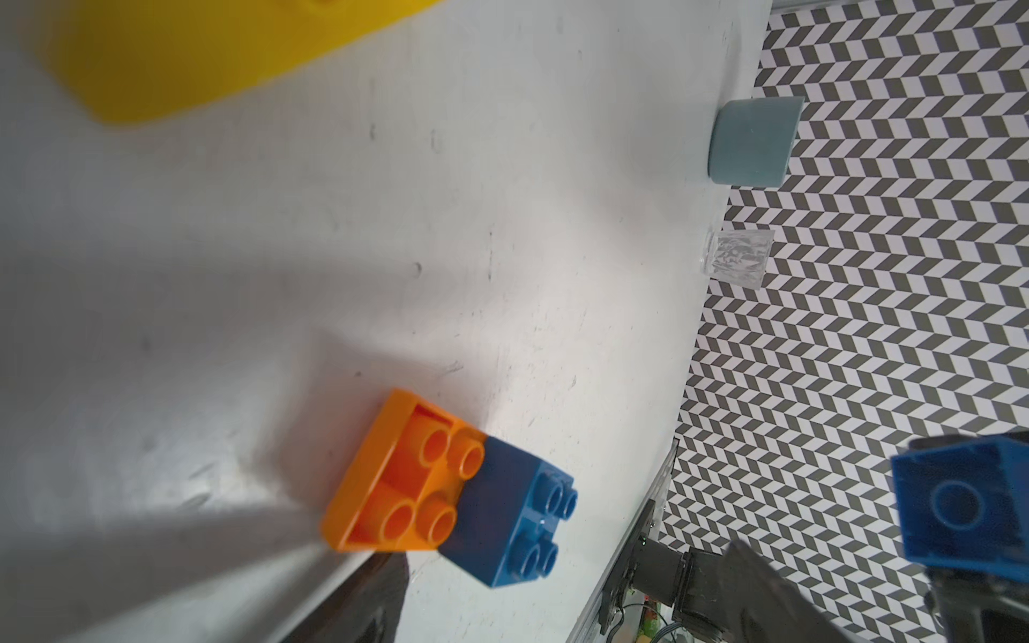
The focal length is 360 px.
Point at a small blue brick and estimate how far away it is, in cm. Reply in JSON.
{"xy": [520, 496], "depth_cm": 10.4}
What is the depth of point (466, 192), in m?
0.099
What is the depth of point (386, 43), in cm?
7.2
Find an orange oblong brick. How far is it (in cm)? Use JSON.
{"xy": [391, 510], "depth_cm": 8.2}
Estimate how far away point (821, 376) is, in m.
0.587
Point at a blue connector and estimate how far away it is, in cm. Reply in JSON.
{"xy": [962, 485], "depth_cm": 10.1}
